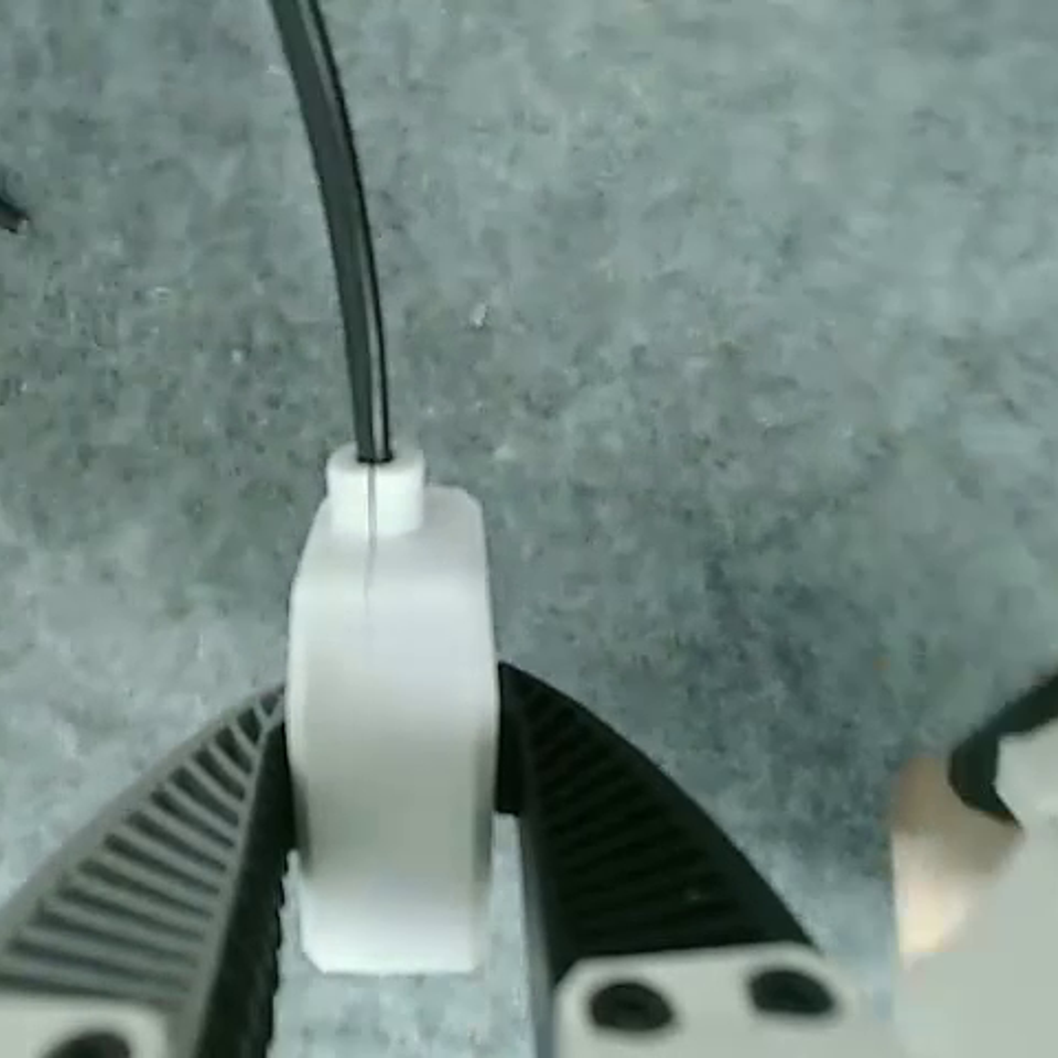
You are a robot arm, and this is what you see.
Prompt: The white plug seen at column 386, row 640 width, in centimeters? Answer in a sentence.
Response: To fit around the white plug seen at column 386, row 640, the fingers should spread 2.3 centimetres.

Prompt: How long is the white plug seen at column 386, row 640, as best you can tell, in centimeters? Answer in a sentence.
Response: The longest visible dimension of the white plug seen at column 386, row 640 is 6.0 centimetres.

